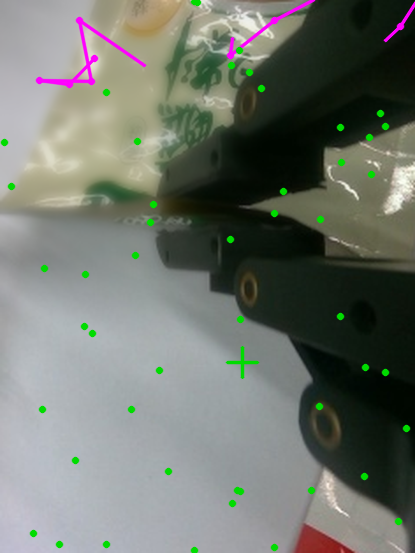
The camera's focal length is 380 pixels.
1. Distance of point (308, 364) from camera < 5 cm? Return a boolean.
False
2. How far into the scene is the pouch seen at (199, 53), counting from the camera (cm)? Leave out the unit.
12.4
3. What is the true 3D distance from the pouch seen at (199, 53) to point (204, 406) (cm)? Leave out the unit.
11.4
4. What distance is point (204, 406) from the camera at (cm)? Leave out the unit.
11.5
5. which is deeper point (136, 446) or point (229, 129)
point (136, 446)
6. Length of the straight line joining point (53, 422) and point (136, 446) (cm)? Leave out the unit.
2.9
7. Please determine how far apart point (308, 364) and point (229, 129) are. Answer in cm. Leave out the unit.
4.9
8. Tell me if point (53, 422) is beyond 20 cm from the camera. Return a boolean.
False
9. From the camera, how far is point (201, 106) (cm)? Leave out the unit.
12.4
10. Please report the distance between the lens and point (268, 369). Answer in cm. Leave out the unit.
11.3
